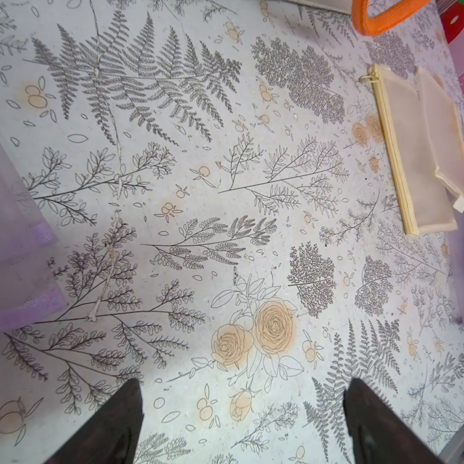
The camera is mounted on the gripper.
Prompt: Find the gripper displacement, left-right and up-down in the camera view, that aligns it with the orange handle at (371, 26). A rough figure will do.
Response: Needs 11 cm right and 14 cm up to point at the orange handle at (371, 26).

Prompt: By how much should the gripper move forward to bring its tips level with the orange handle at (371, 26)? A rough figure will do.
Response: About 22 cm.

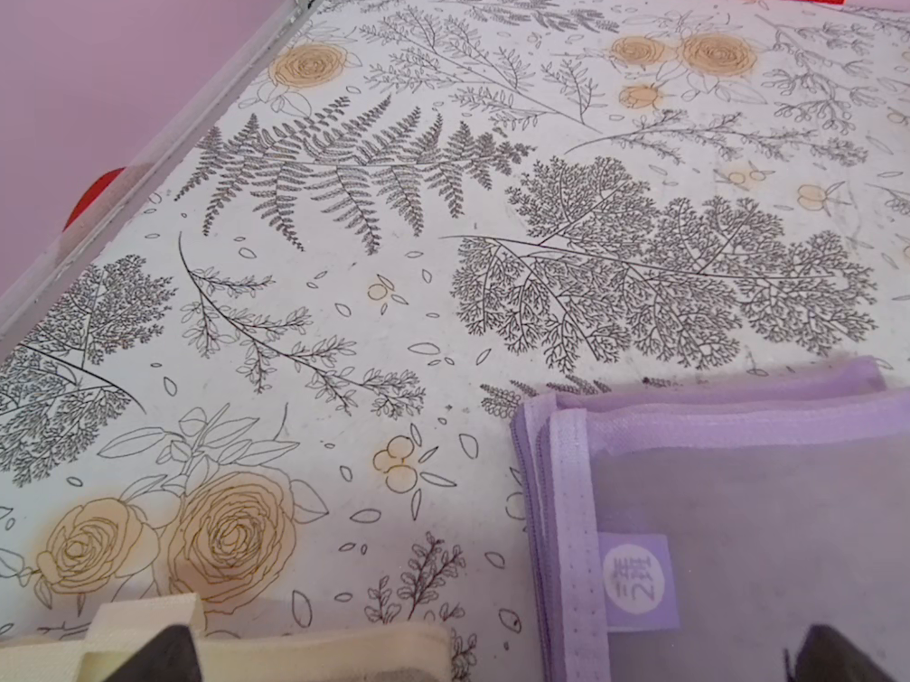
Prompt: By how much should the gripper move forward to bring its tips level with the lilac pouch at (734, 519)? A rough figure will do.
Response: About 6 cm.

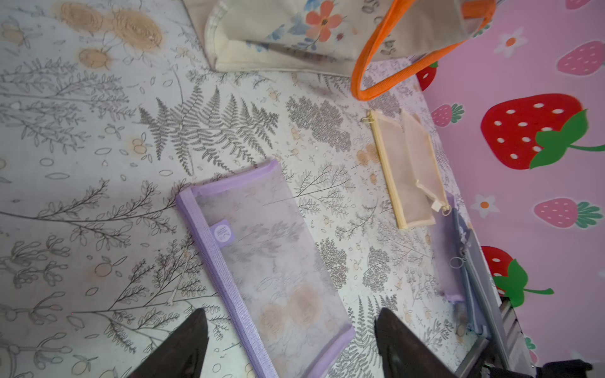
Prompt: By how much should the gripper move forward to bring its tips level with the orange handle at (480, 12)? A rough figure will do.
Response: About 24 cm.

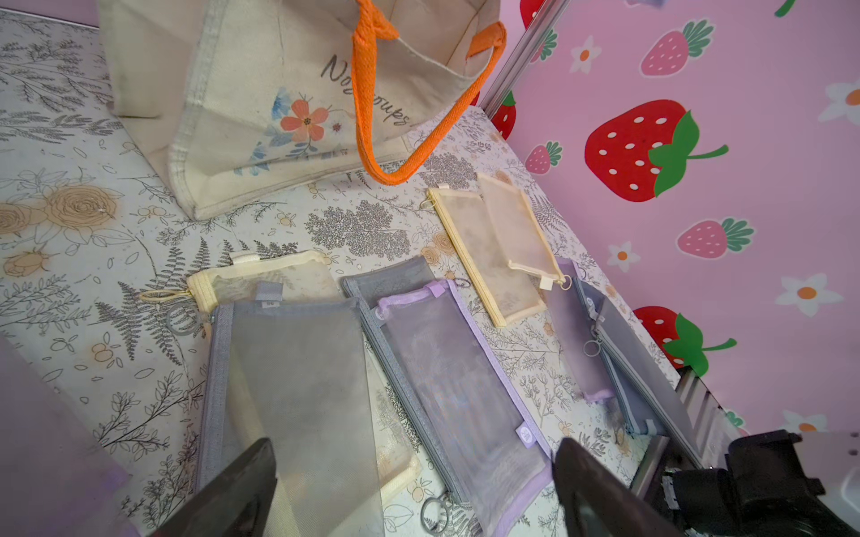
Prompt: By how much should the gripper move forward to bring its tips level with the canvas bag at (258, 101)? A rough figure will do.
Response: About 21 cm.

